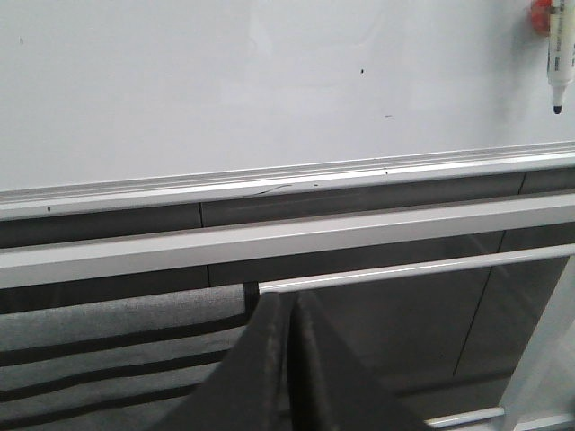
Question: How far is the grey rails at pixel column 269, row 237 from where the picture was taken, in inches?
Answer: Roughly 11.7 inches

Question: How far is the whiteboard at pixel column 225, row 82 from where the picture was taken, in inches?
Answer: Roughly 9.1 inches

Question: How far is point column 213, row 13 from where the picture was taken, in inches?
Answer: Roughly 8.5 inches

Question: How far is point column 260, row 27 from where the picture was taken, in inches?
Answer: Roughly 8.7 inches

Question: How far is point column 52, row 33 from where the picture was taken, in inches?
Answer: Roughly 8.1 inches

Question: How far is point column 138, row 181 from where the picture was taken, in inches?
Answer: Roughly 10.0 inches

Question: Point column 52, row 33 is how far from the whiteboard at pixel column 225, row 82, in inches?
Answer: Roughly 3.2 inches

